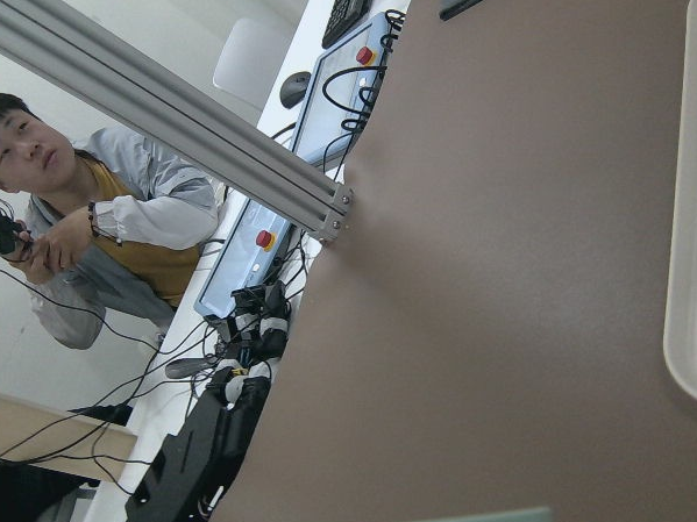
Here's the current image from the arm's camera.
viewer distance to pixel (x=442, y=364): 42.0 centimetres
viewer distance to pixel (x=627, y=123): 38.7 centimetres
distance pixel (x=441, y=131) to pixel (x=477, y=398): 29.2 centimetres
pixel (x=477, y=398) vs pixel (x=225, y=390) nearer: Pixel (x=477, y=398)
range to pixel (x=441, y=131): 56.0 centimetres
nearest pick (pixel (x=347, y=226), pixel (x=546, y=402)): Pixel (x=546, y=402)
